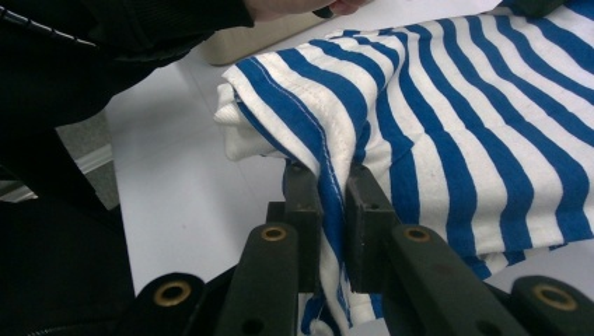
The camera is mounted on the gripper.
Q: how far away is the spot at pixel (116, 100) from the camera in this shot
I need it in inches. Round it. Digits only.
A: 14
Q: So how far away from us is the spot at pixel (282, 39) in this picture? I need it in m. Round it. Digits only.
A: 0.36
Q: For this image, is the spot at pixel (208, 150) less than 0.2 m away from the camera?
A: no
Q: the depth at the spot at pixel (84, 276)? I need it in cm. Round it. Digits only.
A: 24
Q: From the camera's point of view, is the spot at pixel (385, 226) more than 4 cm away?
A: yes
